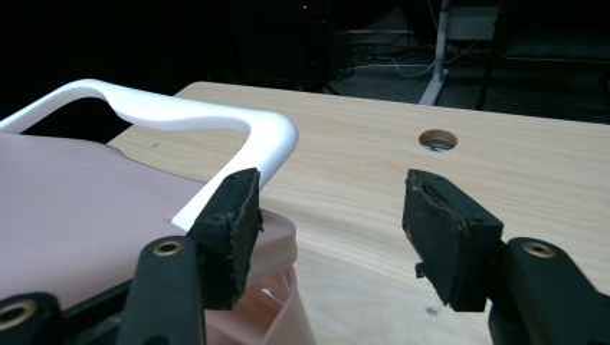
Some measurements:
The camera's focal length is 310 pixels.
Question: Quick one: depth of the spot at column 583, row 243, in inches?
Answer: 11.4 inches

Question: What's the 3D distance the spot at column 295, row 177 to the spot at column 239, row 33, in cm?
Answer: 154.6 centimeters

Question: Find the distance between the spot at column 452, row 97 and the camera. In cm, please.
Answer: 158.6 centimeters

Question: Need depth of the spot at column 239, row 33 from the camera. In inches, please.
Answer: 67.6 inches

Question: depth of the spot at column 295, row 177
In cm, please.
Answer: 42.3 centimeters

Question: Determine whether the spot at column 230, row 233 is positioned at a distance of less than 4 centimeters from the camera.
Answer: no

